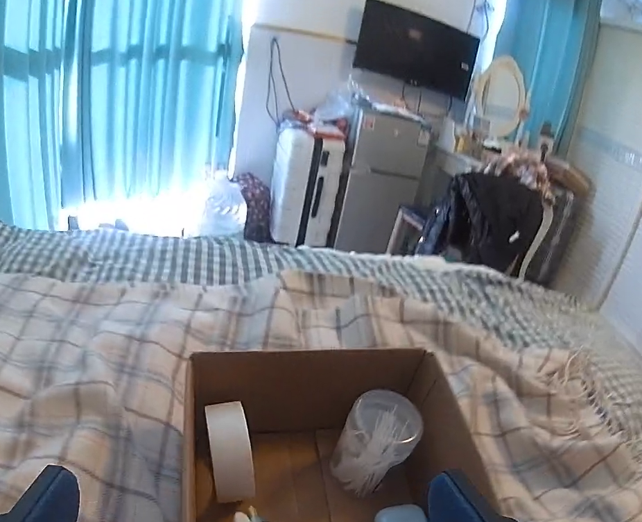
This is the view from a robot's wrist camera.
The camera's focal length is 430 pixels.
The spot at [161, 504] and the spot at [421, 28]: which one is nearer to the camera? The spot at [161, 504].
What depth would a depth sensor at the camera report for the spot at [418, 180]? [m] 2.245 meters.
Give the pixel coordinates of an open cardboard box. [311, 471]
